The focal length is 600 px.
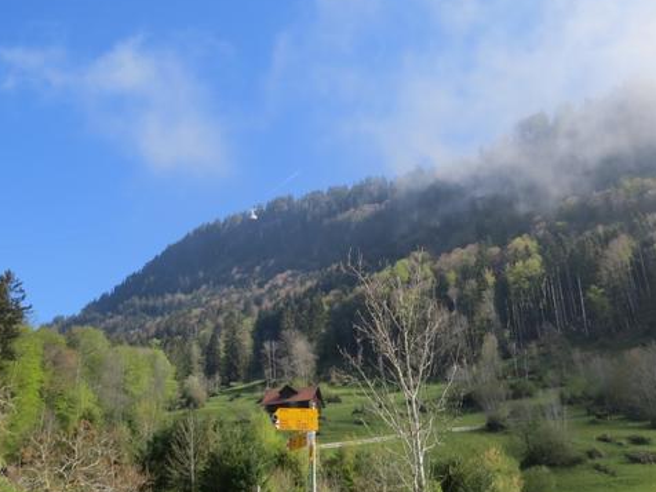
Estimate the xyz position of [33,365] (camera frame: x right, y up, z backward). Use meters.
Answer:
(-27.80, -11.31, -55.97)

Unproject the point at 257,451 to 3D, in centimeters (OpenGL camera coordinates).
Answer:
(-492, -1412, -4156)

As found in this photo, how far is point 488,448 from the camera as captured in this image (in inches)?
2081

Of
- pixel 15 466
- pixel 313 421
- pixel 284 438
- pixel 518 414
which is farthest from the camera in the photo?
pixel 518 414

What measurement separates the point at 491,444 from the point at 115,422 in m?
38.6

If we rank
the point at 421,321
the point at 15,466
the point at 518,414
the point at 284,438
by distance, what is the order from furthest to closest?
the point at 518,414, the point at 284,438, the point at 15,466, the point at 421,321

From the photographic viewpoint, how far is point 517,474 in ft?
161

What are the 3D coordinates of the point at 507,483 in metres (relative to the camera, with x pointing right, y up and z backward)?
(13.35, -17.63, -45.69)

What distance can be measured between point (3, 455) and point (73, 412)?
47.4 feet

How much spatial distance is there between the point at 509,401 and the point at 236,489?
44442 mm

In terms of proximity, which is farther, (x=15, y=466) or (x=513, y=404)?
(x=513, y=404)

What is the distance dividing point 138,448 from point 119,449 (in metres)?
5.68

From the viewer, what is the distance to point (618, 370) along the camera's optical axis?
2895 inches

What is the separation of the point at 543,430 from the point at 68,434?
140 ft

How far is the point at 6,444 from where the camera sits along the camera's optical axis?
4914 cm

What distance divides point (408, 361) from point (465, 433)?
55.6 m

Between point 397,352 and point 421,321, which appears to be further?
point 421,321

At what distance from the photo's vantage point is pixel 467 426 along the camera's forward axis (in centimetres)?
6754

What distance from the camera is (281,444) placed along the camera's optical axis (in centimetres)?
5188

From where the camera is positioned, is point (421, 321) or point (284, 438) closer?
point (421, 321)

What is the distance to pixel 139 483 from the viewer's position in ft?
146

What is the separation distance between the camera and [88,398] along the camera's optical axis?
6759cm

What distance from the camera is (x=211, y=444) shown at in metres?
46.0
